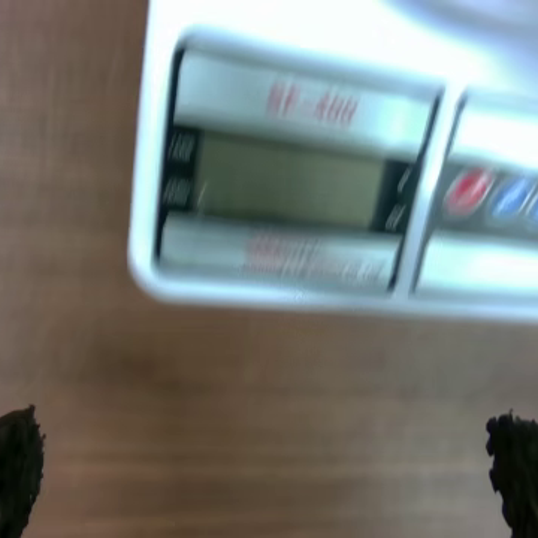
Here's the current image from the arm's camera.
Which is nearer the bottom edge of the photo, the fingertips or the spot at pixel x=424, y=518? the spot at pixel x=424, y=518
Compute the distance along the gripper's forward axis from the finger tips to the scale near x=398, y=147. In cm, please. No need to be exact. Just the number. 6
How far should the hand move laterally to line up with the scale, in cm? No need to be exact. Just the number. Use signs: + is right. 3
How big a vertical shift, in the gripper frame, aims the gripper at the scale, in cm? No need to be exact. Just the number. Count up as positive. 5
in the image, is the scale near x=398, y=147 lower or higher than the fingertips higher
